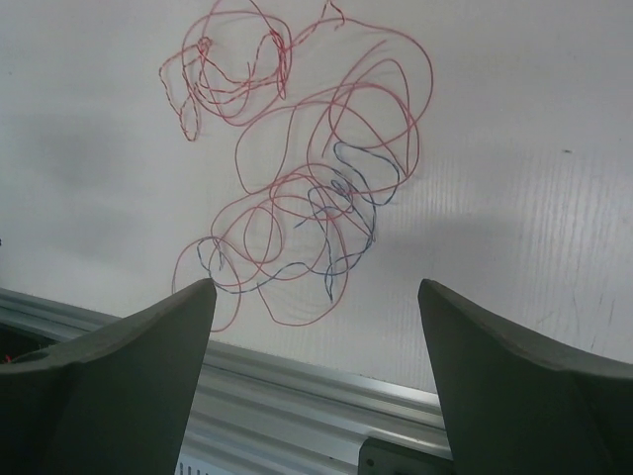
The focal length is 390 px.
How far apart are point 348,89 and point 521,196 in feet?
0.481

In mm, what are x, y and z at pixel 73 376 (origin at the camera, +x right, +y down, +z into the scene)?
(-41, 23, 64)

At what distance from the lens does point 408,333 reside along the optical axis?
0.294 m

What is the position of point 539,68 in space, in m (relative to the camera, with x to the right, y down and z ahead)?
(0.141, -0.111, 0.243)

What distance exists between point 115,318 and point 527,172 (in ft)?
1.384

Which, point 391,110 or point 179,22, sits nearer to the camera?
point 391,110

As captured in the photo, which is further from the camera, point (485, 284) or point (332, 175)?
point (332, 175)

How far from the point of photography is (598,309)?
0.243 metres

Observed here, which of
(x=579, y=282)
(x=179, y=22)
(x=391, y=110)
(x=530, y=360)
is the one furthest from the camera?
(x=179, y=22)

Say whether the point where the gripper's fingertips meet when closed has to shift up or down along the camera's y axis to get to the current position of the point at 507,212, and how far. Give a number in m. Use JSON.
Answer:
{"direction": "up", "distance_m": 0.038}

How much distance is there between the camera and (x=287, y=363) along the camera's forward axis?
34.3 cm

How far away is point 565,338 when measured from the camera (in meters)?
0.252

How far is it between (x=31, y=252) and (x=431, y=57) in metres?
0.504

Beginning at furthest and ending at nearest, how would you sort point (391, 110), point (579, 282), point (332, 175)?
point (332, 175) > point (391, 110) > point (579, 282)

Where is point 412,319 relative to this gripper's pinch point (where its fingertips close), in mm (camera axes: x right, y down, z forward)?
(73, 40, 142)

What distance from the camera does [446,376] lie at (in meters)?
0.117

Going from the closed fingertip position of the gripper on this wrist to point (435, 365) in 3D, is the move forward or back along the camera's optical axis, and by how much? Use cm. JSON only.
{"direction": "back", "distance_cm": 2.1}

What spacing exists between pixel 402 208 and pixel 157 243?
248 millimetres

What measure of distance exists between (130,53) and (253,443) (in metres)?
0.398

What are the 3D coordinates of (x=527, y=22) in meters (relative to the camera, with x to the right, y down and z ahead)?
(0.134, -0.140, 0.243)

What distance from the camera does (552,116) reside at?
0.242 metres

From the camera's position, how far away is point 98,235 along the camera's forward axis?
0.423 m

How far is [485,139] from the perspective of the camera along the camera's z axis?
260mm

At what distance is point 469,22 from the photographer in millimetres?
256

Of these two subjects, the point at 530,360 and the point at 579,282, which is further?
the point at 579,282

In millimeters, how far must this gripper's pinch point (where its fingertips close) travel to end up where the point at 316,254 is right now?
169

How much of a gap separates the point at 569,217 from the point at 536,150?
0.155ft
